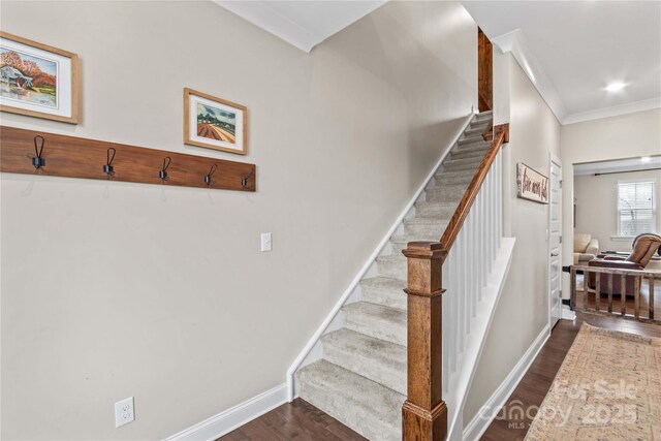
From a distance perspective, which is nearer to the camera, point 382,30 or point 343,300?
point 343,300

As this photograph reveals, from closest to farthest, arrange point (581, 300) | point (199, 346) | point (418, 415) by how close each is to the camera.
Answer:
1. point (418, 415)
2. point (199, 346)
3. point (581, 300)

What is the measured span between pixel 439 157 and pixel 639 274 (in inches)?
92.2

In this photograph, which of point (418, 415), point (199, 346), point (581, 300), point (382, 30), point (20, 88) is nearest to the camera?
point (20, 88)

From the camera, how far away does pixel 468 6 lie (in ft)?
7.21

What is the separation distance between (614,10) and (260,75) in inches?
91.7

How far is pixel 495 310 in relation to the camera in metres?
2.24

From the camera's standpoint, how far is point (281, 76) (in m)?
2.20

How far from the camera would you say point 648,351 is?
3078 mm

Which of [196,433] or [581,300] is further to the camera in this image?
[581,300]

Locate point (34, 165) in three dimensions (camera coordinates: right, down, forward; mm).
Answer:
(-1136, -210, 1288)

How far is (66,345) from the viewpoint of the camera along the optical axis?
139 cm

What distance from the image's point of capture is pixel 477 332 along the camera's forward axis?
1.99 metres

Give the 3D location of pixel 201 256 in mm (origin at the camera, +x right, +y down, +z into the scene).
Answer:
(-694, 195, 1811)

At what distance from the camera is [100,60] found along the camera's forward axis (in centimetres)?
146

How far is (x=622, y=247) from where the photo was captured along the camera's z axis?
8.96 meters

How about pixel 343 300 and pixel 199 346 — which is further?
pixel 343 300

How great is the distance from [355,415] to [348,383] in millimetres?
203

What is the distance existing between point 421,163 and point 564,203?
2.30m

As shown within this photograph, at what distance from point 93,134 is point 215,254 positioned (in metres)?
0.80

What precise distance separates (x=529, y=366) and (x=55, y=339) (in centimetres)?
335

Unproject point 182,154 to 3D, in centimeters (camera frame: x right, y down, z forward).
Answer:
(-76, -34, 172)

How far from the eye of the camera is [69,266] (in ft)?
4.57
